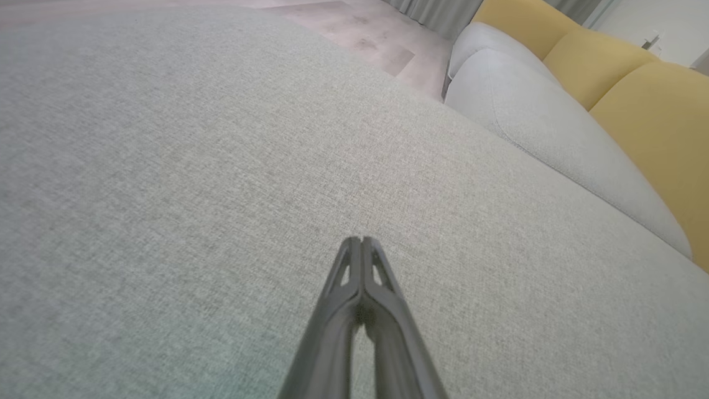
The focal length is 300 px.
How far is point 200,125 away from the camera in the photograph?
0.184 m

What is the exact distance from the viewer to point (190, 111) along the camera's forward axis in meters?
0.189

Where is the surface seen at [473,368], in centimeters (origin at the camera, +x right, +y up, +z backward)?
(5.8, -8.3, -14.1)

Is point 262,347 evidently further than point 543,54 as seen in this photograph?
No

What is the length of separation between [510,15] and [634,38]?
2.728 feet

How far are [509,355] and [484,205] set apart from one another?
0.116 metres

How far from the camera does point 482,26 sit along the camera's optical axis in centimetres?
221.1

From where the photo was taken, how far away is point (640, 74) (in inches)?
47.82

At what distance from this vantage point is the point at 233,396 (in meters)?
0.105

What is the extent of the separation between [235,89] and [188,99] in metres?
0.036

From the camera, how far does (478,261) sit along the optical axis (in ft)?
0.624

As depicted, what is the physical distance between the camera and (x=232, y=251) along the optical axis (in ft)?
0.452

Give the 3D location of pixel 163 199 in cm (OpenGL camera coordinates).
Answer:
(-8.9, 0.0, -14.3)

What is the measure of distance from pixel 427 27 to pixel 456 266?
12.151 feet

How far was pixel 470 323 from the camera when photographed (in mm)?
157

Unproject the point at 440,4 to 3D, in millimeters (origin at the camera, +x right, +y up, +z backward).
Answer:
(870, 1983, -3174)

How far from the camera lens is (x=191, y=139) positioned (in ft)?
0.569

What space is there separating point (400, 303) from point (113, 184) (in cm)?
14.2

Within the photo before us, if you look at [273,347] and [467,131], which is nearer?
[273,347]

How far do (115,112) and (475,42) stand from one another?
74.49 inches

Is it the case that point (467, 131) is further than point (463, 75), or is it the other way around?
point (463, 75)

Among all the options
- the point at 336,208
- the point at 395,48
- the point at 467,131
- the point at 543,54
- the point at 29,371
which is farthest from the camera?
the point at 543,54

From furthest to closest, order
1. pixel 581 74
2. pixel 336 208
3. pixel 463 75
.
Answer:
pixel 581 74 > pixel 463 75 > pixel 336 208
